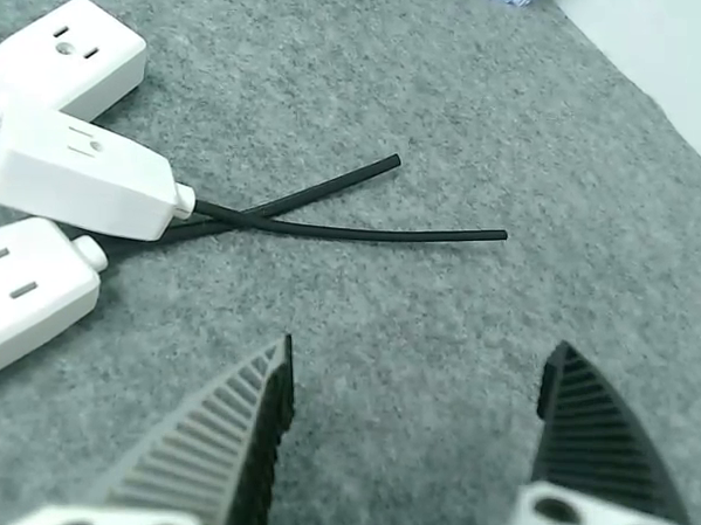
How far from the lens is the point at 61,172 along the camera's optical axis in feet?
0.399

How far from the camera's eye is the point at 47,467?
12.2 cm

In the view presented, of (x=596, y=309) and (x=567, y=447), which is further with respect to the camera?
(x=596, y=309)

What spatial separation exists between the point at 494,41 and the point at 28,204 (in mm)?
227

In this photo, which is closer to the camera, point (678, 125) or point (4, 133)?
point (4, 133)

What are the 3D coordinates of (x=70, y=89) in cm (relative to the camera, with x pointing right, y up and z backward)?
(-7.8, 4.8, -14.8)

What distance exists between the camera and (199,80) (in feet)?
0.599

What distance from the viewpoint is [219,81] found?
0.610 ft

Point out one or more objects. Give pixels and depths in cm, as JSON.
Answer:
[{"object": "outlet sockets", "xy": [74, 172], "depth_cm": 12.3}, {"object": "mat", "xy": [442, 121], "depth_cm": 22.6}]

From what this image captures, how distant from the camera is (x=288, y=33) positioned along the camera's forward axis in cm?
21.0

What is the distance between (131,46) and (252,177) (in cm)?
5.3

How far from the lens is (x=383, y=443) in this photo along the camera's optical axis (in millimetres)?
158

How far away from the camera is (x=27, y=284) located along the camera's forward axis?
11.8 cm

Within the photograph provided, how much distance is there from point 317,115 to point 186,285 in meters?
0.085

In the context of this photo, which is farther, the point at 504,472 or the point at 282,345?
the point at 504,472

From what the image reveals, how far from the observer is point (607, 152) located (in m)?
0.267

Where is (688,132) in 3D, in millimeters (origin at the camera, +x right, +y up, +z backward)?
(196, 75, -307)

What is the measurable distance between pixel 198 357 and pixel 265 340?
0.020 metres
